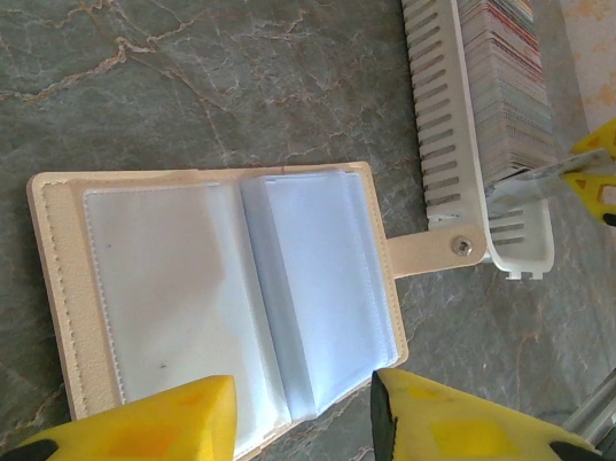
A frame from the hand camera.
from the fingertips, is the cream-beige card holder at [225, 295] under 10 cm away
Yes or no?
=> Yes
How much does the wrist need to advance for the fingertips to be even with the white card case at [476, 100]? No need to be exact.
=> The remaining forward travel before the fingers are even with the white card case at [476, 100] is 20 cm.
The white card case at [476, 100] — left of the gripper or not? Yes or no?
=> No
